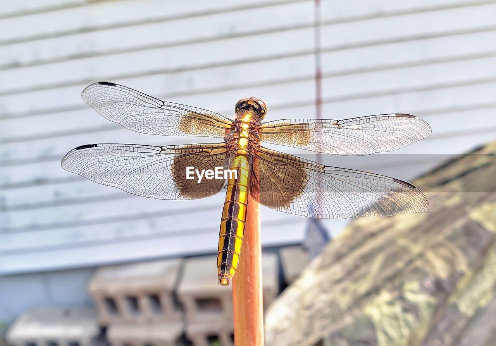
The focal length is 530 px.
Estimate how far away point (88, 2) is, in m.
1.842
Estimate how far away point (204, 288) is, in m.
1.955
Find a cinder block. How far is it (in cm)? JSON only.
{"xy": [217, 295], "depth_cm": 198.0}
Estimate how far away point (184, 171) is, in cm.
70.4
